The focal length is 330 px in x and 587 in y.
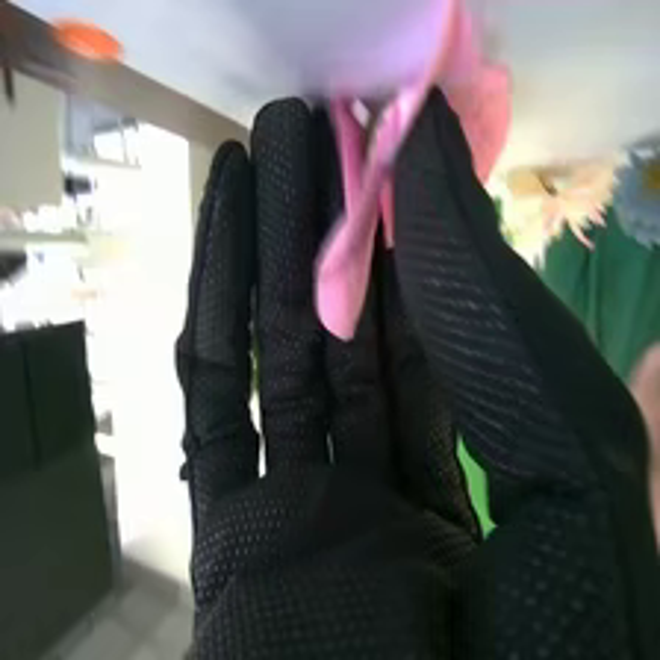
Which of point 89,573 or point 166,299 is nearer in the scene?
point 89,573

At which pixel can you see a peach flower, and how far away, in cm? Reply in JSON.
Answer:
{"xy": [567, 195], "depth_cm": 19.7}

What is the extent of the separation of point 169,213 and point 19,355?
6.897 feet

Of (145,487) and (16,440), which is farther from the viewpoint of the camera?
(145,487)

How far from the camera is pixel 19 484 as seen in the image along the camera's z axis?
1.900ft

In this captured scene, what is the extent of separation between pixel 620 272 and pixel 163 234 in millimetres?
2692

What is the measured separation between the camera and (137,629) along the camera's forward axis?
261.3 centimetres

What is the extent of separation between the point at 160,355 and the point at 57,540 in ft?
7.175

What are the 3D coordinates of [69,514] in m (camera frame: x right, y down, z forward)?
(-0.519, 0.206, 0.649)

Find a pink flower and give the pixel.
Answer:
(343, 281)

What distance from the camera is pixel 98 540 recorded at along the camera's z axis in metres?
0.705

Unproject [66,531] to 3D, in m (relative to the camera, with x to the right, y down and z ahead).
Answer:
(-0.519, 0.223, 0.641)

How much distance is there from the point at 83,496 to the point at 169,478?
2.242 m

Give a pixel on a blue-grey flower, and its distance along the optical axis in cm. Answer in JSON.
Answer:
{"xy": [643, 195], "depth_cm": 15.9}

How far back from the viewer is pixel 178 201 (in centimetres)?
250.4

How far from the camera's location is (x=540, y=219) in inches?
8.23

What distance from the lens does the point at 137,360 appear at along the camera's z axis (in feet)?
8.872

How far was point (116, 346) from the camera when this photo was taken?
2753 millimetres

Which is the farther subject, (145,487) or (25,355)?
(145,487)

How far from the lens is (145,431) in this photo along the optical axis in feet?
8.980
